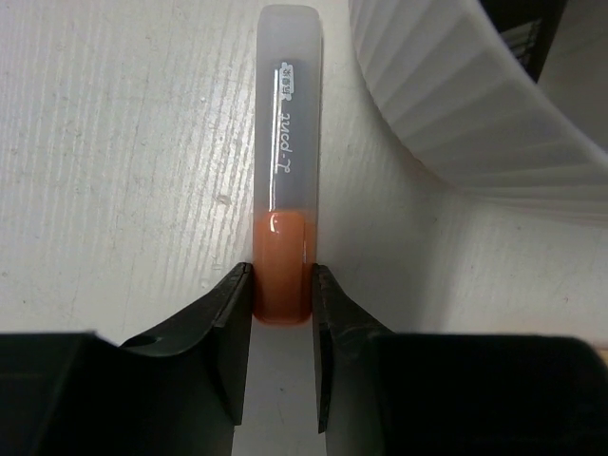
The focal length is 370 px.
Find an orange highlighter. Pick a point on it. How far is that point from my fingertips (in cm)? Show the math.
Where the fingertips would meet: at (283, 273), depth ≈ 14.9 cm
Orange highlighter: at (290, 45), depth ≈ 13.6 cm
Ahead = object depth - fingertip depth = 13.6 - 14.9 = -1.3 cm
Right of the fingertips ≈ 0.3 cm
Down from the fingertips ≈ -8.5 cm
Total distance = √(ahead² + right² + down²) = √((-1.3)² + 0.3² + (-8.5)²) = 8.6 cm
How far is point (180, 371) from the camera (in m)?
0.056
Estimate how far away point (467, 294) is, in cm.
15.3
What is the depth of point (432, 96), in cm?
8.0
